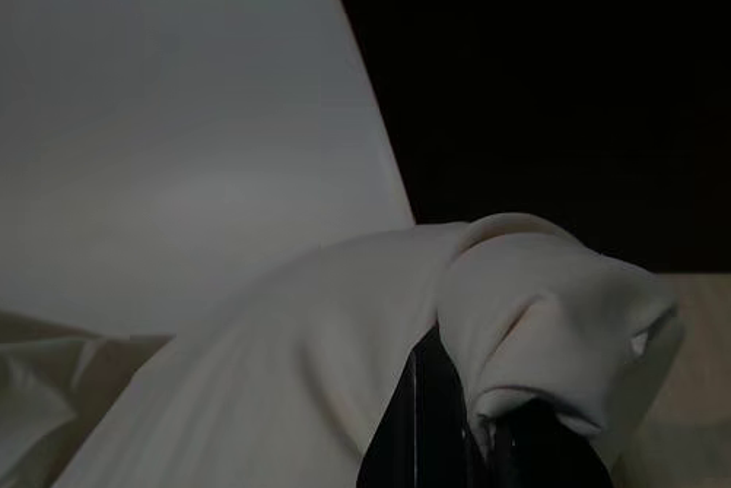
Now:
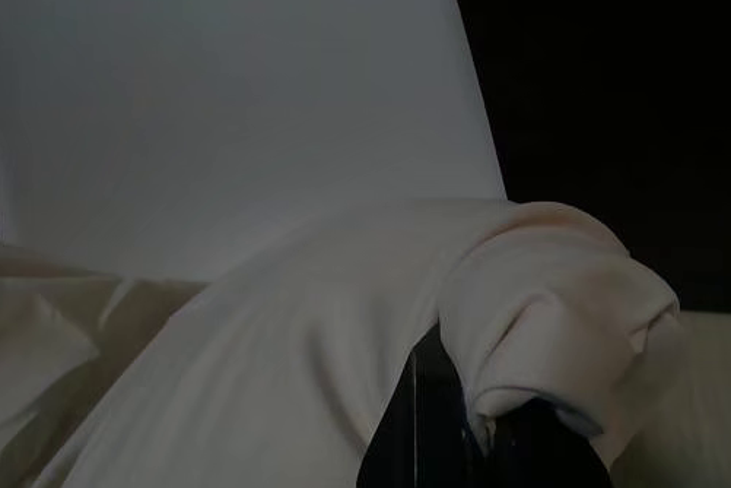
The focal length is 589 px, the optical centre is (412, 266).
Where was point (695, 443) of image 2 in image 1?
hidden
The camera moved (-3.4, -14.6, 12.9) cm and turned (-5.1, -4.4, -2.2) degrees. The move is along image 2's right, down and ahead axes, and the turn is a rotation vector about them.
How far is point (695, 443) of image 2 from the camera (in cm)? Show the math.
In image 1: hidden, so can't triangulate
Estimated depth ≈ 85.1 cm
